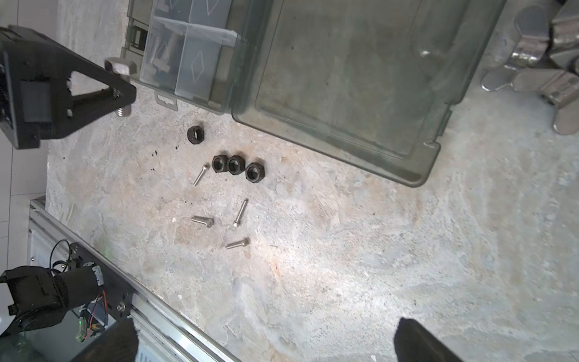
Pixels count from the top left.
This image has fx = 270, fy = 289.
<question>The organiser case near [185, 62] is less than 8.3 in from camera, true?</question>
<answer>No.</answer>
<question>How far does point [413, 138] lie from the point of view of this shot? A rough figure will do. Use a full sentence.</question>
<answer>Looking through the camera, point [413, 138] is about 10 in away.</answer>
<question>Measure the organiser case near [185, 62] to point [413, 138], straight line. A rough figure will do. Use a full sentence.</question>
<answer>The 3D distance between the organiser case near [185, 62] and point [413, 138] comes to 10 in.</answer>
